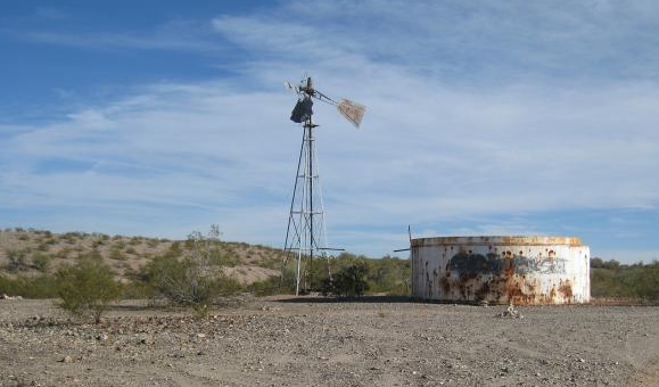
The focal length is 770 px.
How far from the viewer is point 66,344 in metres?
14.4

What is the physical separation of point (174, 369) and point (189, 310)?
31.6 feet

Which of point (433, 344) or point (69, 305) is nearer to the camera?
point (433, 344)

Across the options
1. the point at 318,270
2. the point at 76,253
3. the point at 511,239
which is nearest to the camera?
the point at 511,239

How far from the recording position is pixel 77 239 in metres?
50.1

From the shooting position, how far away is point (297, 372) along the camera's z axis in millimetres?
11586

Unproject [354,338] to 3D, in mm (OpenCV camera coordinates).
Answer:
(486, 2814, 14918)

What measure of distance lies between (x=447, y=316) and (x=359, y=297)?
939 centimetres

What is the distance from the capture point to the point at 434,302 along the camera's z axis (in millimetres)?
25302

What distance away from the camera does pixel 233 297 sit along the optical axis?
2251cm

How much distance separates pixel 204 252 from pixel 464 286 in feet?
27.4

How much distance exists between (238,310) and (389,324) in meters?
5.92

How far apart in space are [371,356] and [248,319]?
238 inches

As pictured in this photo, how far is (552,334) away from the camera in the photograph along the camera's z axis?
53.0 ft

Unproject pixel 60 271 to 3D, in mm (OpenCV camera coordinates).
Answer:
(-7002, 2033, 20097)

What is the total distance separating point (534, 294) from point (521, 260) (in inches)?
45.3

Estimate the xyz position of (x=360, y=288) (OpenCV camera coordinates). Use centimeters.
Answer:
(117, 362, 2931)

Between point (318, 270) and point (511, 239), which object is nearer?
point (511, 239)

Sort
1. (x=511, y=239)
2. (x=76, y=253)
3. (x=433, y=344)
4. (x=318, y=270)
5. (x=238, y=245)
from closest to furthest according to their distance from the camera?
(x=433, y=344) → (x=511, y=239) → (x=318, y=270) → (x=76, y=253) → (x=238, y=245)

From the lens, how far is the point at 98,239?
50.6 meters

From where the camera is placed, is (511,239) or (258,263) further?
(258,263)

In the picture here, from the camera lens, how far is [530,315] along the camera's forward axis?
20.3m

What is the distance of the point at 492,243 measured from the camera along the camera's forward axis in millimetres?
24413
